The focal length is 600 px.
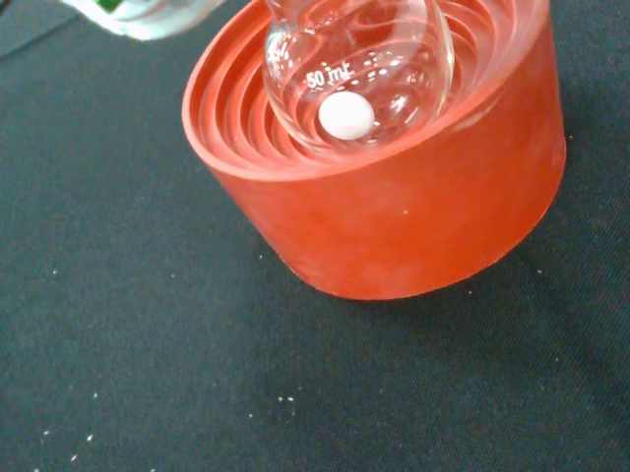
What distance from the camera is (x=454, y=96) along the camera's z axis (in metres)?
0.151

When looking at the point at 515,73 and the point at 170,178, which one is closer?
the point at 515,73

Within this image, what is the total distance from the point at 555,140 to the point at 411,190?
0.159 ft

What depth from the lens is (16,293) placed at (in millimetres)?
225

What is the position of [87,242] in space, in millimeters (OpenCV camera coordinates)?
(-87, 2, 228)

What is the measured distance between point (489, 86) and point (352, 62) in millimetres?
37

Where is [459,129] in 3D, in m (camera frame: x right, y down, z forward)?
(0.028, -0.022, 0.121)

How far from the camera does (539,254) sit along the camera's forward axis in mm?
152

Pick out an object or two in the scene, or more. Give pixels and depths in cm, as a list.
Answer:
- round-bottom flask (359, 69): 14.5 cm
- red stand (394, 211): 13.3 cm

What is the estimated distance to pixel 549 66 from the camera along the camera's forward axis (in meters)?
0.139

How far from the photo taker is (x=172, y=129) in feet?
0.827

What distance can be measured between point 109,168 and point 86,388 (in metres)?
0.103

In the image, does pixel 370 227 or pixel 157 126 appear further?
pixel 157 126

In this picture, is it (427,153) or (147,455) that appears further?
(147,455)

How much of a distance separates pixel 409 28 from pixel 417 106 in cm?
1.9

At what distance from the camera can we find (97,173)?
254 mm

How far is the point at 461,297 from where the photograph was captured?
0.501 feet

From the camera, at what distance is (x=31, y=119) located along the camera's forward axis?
1.008 feet
